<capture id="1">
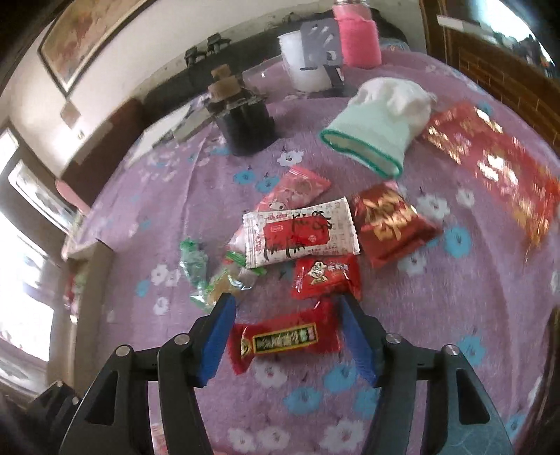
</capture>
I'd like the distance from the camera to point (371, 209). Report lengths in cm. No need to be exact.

12

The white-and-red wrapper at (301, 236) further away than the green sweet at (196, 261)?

no

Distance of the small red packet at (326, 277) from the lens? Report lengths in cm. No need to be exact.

12

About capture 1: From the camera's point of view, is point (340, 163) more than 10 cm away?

yes

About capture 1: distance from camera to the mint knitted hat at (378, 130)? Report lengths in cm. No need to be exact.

14

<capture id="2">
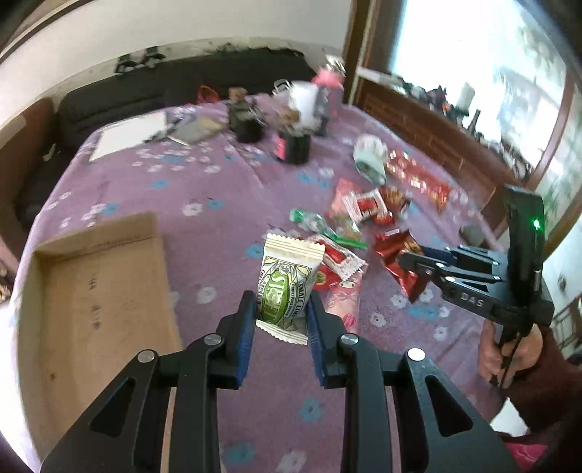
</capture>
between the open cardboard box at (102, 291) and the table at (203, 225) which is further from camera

table

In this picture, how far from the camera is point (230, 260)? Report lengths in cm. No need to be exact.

23

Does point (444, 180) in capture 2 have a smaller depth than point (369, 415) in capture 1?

no

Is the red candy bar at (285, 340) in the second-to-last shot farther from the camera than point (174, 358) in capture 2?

yes

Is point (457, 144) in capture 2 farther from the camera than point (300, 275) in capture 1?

yes

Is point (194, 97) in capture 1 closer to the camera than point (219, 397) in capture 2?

no

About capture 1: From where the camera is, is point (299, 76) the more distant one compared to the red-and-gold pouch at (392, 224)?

yes

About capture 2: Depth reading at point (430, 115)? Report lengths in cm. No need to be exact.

78

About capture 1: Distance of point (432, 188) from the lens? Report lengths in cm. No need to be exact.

14

